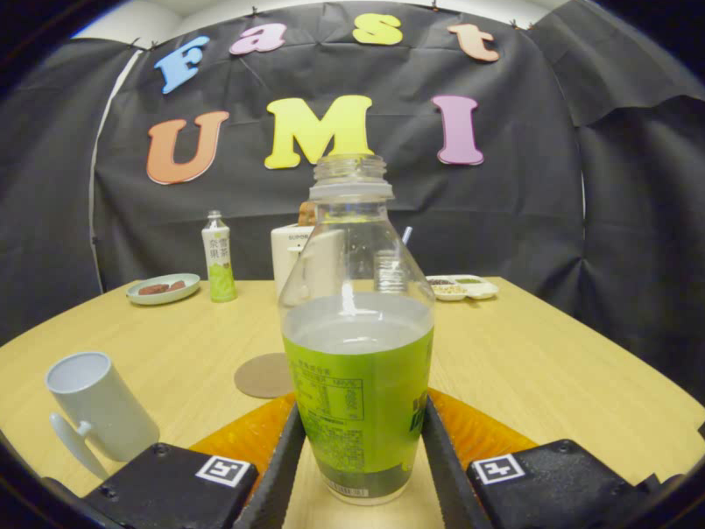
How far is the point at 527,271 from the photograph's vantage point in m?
0.759

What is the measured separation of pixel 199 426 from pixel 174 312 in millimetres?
367

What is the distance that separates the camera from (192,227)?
2.605ft

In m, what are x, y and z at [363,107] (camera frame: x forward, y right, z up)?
(0.756, 0.029, 0.570)

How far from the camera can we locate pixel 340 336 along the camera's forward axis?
9.1 cm

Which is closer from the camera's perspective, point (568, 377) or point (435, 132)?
point (568, 377)

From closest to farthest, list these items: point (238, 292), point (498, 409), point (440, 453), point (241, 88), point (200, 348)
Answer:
1. point (440, 453)
2. point (498, 409)
3. point (200, 348)
4. point (238, 292)
5. point (241, 88)

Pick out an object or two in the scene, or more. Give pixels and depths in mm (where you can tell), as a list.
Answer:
- tray (464, 287): 553 mm
- tabletop (550, 363): 267 mm
- cup (99, 407)
- small bottle (219, 268): 544 mm
- coaster (264, 376): 281 mm
- plate (163, 288)

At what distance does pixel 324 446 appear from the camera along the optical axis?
10.2 cm

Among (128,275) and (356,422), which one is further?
(128,275)

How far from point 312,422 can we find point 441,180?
0.823m

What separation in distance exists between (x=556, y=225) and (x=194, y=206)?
114.7cm

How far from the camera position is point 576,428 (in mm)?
144

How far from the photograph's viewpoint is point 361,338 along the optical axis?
0.297ft

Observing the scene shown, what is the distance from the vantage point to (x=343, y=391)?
9.1 centimetres

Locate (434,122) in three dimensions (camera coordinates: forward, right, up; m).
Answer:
(0.746, 0.248, 0.514)

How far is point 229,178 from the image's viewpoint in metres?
0.782

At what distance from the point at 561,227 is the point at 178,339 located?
102.6cm
